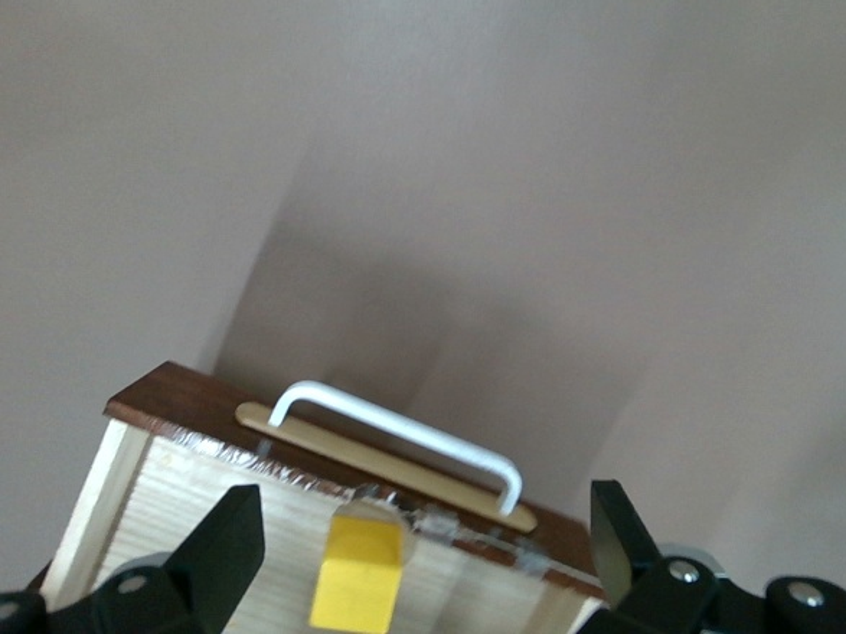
- the yellow block at column 363, row 555 L/R of the jaws: left
- the yellow block at column 363, row 555 vertical alignment error from the gripper axis, hand camera (mm): 127 down
- the white handle at column 314, row 392 lateral side vs the fingertips: left
